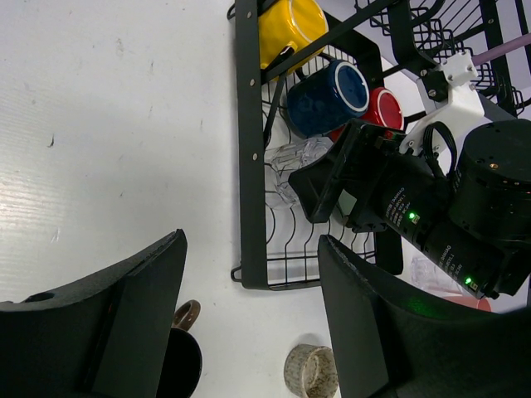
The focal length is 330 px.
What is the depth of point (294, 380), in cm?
41.5
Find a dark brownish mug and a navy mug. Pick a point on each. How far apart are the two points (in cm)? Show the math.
Dark brownish mug: pixel (183, 358), depth ~ 28.1 cm
Navy mug: pixel (330, 97), depth ~ 41.9 cm
Gap across the image ~ 31.3 cm
Depth gap = 41.9 - 28.1 = 13.8 cm
Distance = sqrt(gap across the image**2 + depth gap**2) = sqrt(31.3**2 + 13.8**2) = 34.2 cm
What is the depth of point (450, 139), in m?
0.257
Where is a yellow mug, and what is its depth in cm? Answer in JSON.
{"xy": [292, 24], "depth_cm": 37.6}
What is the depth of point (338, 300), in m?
0.109
